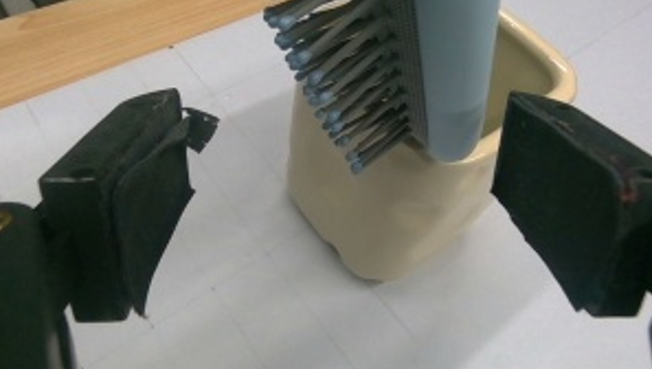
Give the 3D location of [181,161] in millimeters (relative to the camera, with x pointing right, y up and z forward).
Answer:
(-31, 5, 102)

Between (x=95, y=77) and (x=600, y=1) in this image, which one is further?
(x=600, y=1)

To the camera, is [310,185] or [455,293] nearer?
[310,185]

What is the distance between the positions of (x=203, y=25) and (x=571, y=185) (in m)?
0.312

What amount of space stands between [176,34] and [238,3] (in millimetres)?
57

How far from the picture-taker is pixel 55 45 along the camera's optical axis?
311 millimetres

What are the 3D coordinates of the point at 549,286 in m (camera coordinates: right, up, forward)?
(0.114, -0.052, 0.248)

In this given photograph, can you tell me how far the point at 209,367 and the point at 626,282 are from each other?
17.0 cm

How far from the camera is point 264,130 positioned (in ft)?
0.903

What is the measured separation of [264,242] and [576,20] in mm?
315

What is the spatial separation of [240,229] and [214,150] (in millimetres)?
51

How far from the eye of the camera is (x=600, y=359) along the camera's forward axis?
231 mm

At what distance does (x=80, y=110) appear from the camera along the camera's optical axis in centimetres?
26.4

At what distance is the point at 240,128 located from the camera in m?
0.273

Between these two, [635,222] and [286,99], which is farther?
[286,99]

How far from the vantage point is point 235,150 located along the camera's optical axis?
0.869 feet

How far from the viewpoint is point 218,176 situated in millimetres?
254

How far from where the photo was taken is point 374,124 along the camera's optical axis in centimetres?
10.7

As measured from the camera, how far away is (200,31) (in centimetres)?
33.7

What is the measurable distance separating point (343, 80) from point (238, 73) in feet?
0.731

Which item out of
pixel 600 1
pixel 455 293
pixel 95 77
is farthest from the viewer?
pixel 600 1

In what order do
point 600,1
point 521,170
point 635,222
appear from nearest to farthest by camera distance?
1. point 635,222
2. point 521,170
3. point 600,1

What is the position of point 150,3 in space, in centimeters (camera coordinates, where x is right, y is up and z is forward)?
(-13.1, 13.6, 34.5)
